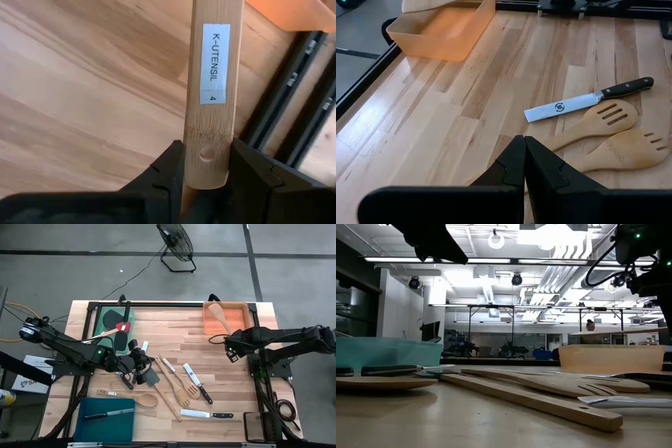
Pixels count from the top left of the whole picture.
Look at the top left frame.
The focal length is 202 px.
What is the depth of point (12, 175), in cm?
17.5
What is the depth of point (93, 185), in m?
0.195
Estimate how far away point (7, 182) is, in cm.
17.5
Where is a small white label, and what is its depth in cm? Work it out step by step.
Position in the image: (212, 62)
Edges: (212, 103), (216, 24)
Apparent span = sqrt((216 - 212)^2 + (103 - 24)^2) = 79 px
Physical span: about 3.5 cm
Depth = focal length * physical span / apparent span = 202 * 3.5 / 79 = 8.9 cm
